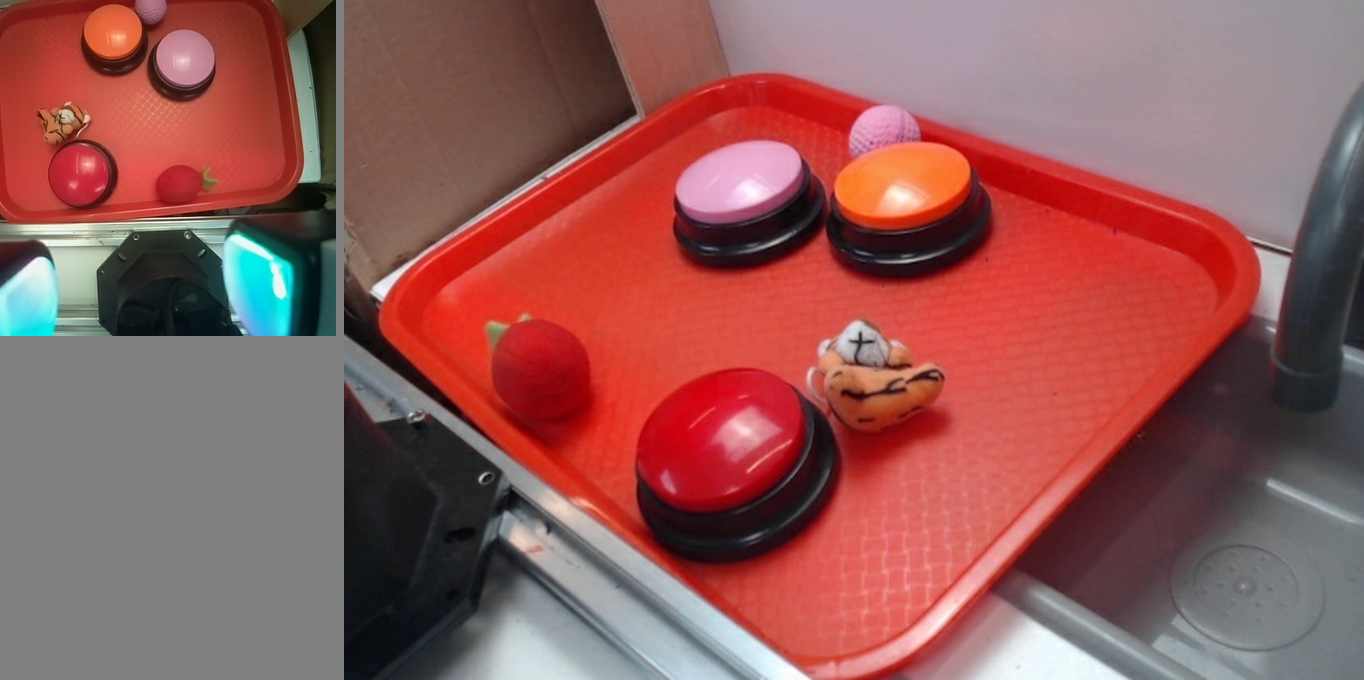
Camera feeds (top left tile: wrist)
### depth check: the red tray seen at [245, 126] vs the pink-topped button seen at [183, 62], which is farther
The red tray

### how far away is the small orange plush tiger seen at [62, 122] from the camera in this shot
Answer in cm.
25.6cm

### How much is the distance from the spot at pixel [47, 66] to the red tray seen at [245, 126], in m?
0.269m

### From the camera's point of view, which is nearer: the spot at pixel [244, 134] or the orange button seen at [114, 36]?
The orange button seen at [114, 36]

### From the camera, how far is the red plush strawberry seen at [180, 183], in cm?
26.3cm

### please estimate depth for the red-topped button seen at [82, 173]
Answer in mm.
248mm

